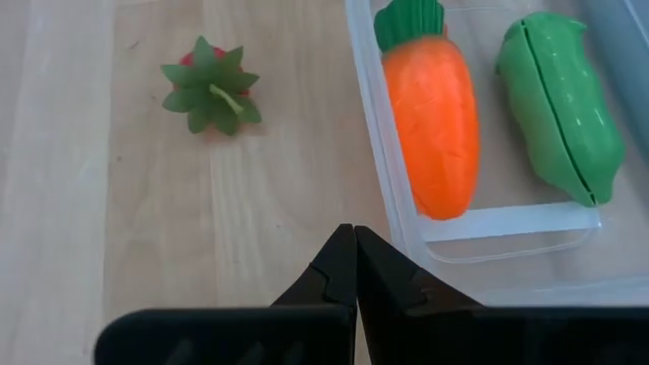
Prompt: Estimate how far from the lens the point at (574, 44) is. Use inches.
Response: Around 5 in.

Prompt: Please report the distance between the lens and the point at (87, 273). Use inches.
Response: Around 5 in.

Prompt: I'd like the distance from the camera to the point at (625, 259). Use inches.
Response: Around 5 in.

Prompt: What depth would a depth sensor at the camera report for the point at (628, 253)? Use inches.
Response: Around 5 in.

Prompt: Could you tell me how far apart the point at (574, 44) and the point at (87, 273) really are? Use inches.
Response: Around 9 in.

Prompt: How far from the camera would you say the point at (544, 203) is? Use inches.
Response: Around 6 in.

Prompt: how far away is the point at (628, 253) from the point at (382, 39)
Use inches.
Response: Around 5 in.

